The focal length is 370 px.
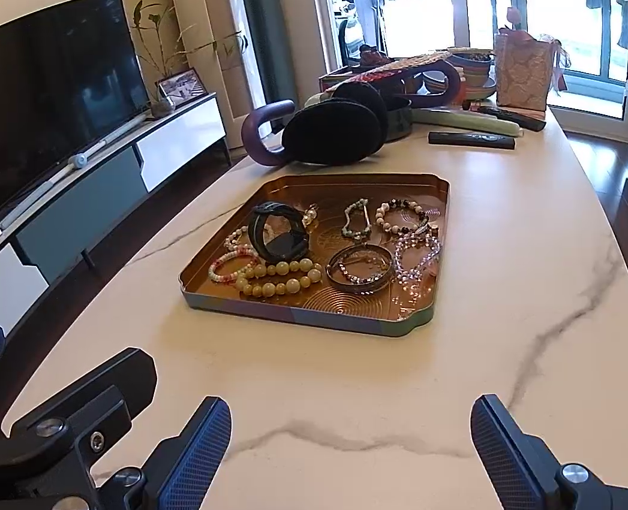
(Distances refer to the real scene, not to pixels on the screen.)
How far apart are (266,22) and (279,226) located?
1.986 metres

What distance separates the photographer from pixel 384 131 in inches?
20.76

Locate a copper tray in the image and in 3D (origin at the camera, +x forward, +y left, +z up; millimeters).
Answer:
[210, 296], at (331, 96, -36)

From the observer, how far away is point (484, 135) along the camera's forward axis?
554 millimetres

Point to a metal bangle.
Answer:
(358,265)

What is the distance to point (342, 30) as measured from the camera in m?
2.329

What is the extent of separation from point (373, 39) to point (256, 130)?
3029mm

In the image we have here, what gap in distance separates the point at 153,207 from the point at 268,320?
1477 mm

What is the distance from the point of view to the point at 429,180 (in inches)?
17.54

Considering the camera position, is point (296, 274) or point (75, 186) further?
point (75, 186)

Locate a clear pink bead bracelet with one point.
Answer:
[417, 253]

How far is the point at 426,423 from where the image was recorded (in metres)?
0.211

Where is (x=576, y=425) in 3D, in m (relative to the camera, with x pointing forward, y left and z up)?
(0.178, -0.171, -0.108)

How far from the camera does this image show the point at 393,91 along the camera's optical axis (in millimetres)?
629

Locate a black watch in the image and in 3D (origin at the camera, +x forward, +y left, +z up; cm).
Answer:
(278,237), at (39.6, 3.8, 1.9)

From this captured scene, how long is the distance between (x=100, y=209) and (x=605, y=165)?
7.118 ft

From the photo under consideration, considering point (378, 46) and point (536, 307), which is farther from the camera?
point (378, 46)

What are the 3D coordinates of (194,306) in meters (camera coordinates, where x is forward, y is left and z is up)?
(0.349, 0.118, -0.048)

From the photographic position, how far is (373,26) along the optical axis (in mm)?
2885

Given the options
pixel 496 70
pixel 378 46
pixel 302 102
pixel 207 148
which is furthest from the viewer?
pixel 378 46

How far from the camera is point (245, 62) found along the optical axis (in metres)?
1.745
